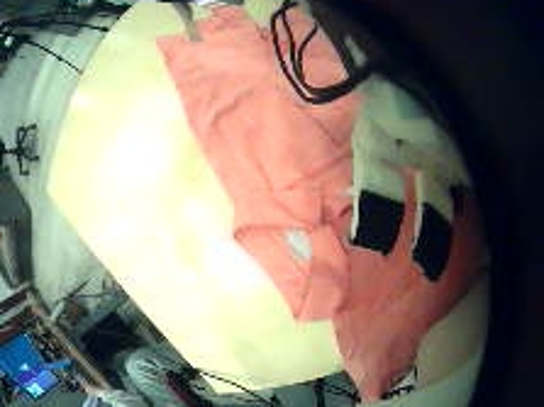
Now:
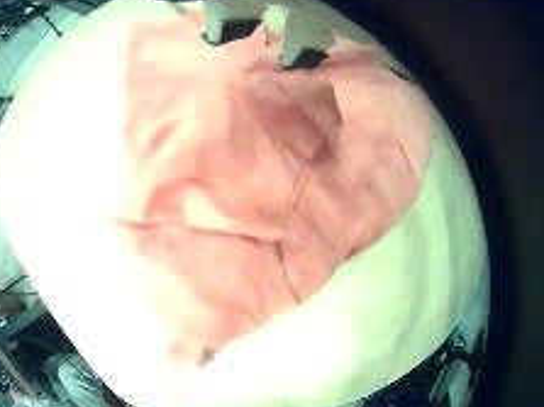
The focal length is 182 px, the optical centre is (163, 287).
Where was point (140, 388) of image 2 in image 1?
[220, 352]
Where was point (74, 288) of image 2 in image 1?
[157, 266]
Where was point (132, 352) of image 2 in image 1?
[214, 313]
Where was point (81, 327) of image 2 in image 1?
[164, 301]
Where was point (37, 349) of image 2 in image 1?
[104, 347]
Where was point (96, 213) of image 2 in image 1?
[174, 197]
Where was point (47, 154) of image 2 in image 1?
[118, 159]
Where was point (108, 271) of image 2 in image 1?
[190, 243]
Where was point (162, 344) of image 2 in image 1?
[241, 300]
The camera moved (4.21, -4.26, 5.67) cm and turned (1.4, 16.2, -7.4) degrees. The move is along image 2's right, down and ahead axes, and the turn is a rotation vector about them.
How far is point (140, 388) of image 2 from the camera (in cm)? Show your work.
In image 1: (220, 352)
Lens distortion: too large to triangulate
Estimated depth ≈ 33.0 cm
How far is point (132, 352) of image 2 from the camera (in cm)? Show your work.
In image 1: (214, 313)
Lens distortion: small
With the camera's turn undone = (214, 313) rotated by (-1.4, -16.2, 7.4) degrees = (158, 319)
Parallax in y = 319 − 352 = -33 px
Pixels from centre = 319 − 287 = 32 px
Depth = (focal length × move down − pixels from centre × move ahead) / parallax = (182 × (-4.26) − 32 × 5.67) / (-33) = (-775.32 − 181.44) / (-33) = -956.76 / (-33) = 29.0 cm
